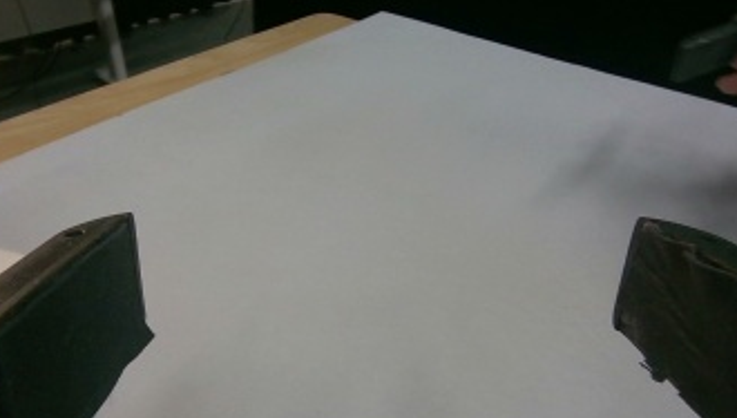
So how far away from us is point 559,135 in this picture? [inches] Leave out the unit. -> 16.9
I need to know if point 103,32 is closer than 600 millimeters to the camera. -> no
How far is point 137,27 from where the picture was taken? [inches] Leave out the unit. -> 73.5
